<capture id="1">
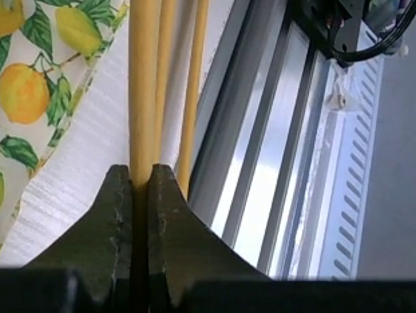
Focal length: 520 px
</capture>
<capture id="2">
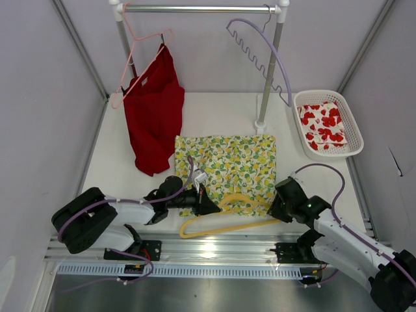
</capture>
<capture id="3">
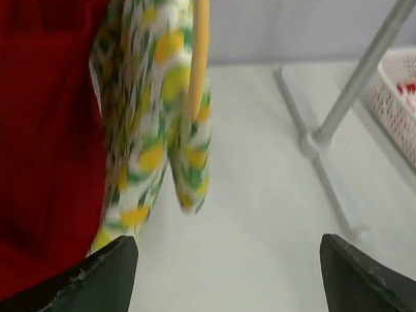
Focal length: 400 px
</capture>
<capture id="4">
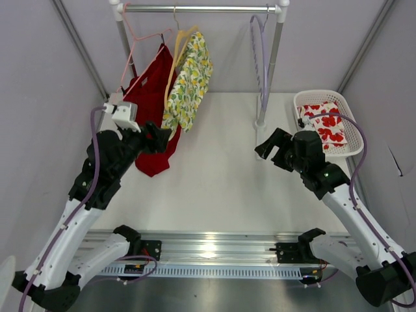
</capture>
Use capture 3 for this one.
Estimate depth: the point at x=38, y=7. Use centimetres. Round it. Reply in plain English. Looks like 41 centimeters.
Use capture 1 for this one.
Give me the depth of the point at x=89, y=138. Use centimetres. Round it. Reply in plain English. 22 centimeters from the camera.
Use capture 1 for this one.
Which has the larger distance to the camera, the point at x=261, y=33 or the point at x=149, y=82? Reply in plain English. The point at x=261, y=33.
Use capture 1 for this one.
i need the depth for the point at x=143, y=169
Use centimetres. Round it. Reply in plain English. I'd estimate 13 centimeters.
